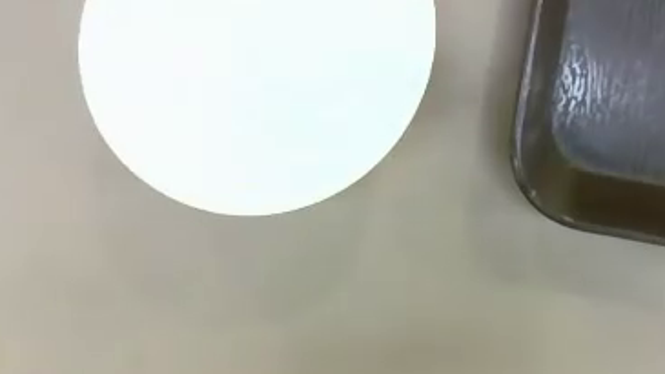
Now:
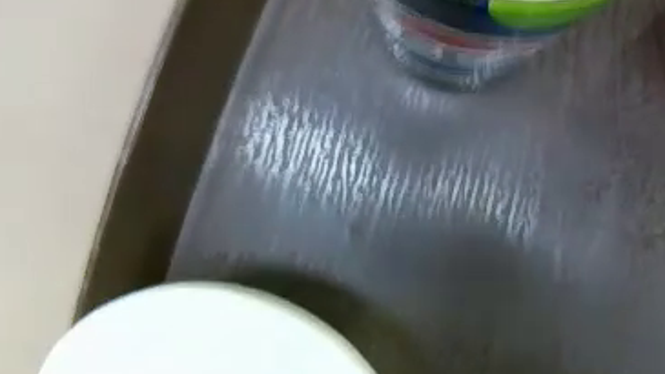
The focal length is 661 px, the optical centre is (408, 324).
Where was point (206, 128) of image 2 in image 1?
out of view
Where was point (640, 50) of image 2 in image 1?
out of view
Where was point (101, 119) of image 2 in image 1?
out of view
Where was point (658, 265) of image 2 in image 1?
out of view
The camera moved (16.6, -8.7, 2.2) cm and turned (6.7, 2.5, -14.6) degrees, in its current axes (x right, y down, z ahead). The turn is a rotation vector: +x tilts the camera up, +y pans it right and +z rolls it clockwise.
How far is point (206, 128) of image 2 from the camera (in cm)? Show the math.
Match in image 1: out of view, so can't triangulate
Depth by eye ≈ 19.3 cm
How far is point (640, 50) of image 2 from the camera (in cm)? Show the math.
Match in image 1: out of view, so can't triangulate
Depth by eye ≈ 18.9 cm
